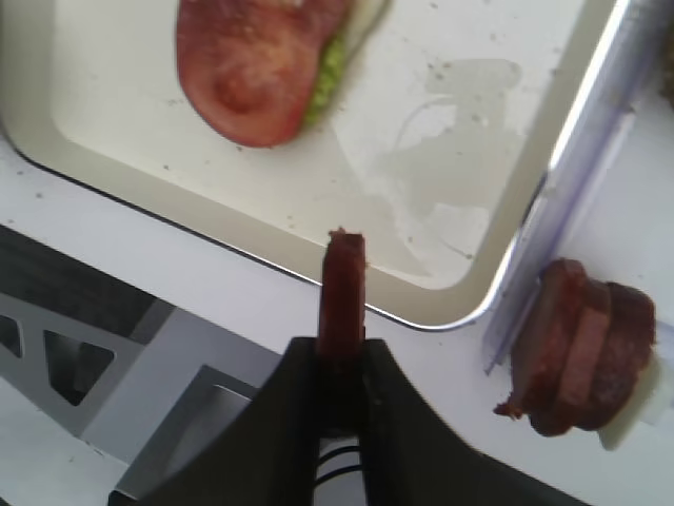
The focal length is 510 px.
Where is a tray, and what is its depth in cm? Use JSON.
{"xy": [126, 170], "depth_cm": 27.2}
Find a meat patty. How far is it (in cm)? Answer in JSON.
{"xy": [344, 295], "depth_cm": 11.0}
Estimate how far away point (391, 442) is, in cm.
7.7
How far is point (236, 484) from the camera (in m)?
0.066
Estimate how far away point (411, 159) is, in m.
0.236
